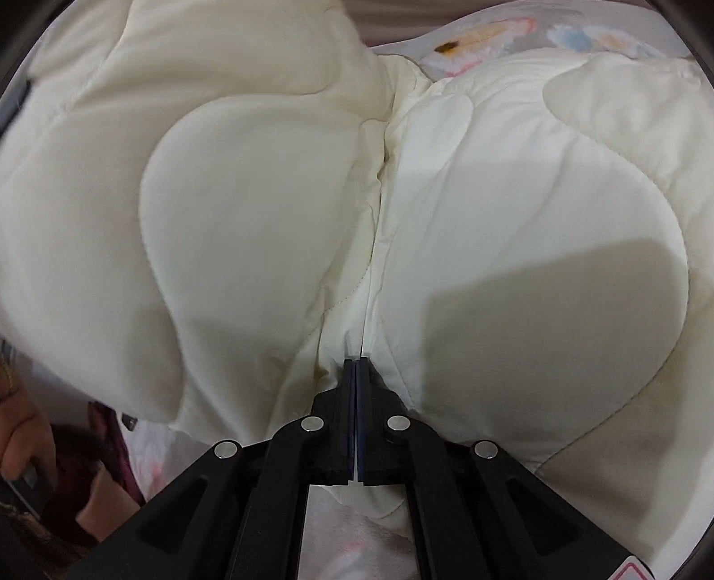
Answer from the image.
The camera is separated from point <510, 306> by 3.4in.
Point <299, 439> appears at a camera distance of 2.7in.
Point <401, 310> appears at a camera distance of 4.8in.
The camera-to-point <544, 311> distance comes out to 3.1in.
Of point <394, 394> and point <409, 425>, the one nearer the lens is point <409, 425>.
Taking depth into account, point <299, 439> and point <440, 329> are 2.7in apart.
